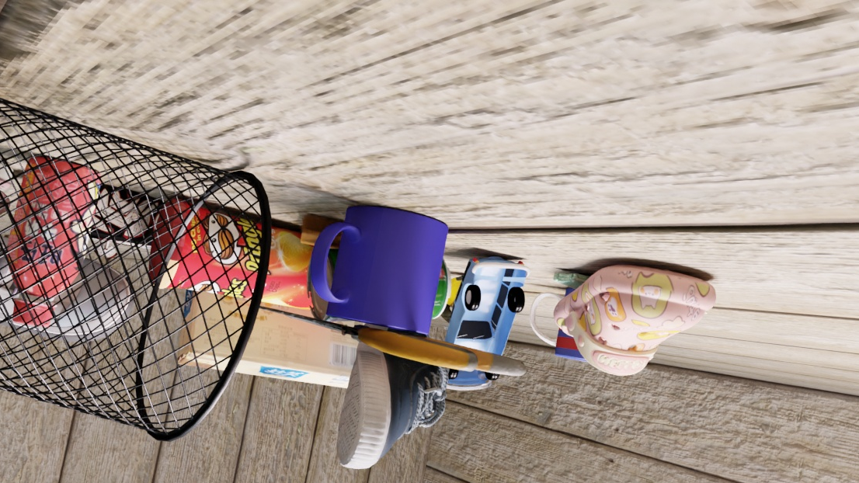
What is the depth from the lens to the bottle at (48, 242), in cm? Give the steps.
Edge pixels: (68, 161), (26, 325)
Real size across the line of sight ≈ 14.3 cm
Size in the image = sqrt((68 - 26)^2 + (325 - 161)^2) = 169 px
Focal length ≈ 710 px
Distance from the camera = focal length * real size / size in the image = 710 * 14.3 / 169 = 60.1 cm
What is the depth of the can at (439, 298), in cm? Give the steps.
Edge pixels: (310, 284), (451, 301)
Real size across the line of sight ≈ 13.2 cm
Size in the image = sqrt((451 - 310)^2 + (301 - 284)^2) = 142 px
Distance from the camera = focal length * real size / size in the image = 710 * 13.2 / 142 = 66.0 cm
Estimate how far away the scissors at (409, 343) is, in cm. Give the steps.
Edge pixels: (260, 307), (525, 373)
Real size across the line of sight ≈ 20.6 cm
Size in the image = sqrt((525 - 260)^2 + (373 - 307)^2) = 273 px
Distance from the camera = focal length * real size / size in the image = 710 * 20.6 / 273 = 53.6 cm
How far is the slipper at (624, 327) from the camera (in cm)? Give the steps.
Edge pixels: (592, 366), (701, 279)
Real size across the line of sight ≈ 12.0 cm
Size in the image = sqrt((701 - 592)^2 + (366 - 279)^2) = 139 px
Distance from the camera = focal length * real size / size in the image = 710 * 12.0 / 139 = 61.3 cm
